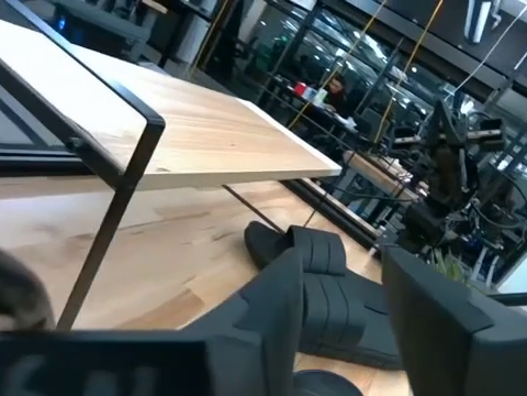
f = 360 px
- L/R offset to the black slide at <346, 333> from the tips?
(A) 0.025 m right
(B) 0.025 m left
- A
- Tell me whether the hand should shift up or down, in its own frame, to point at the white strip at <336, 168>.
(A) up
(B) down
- B
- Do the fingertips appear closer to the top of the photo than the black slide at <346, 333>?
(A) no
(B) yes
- B
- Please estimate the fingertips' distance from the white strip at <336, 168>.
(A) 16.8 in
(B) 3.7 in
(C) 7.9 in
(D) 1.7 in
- A
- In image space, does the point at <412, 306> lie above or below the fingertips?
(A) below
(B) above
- A
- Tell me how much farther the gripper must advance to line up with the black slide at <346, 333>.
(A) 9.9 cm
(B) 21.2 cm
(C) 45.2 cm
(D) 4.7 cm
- B
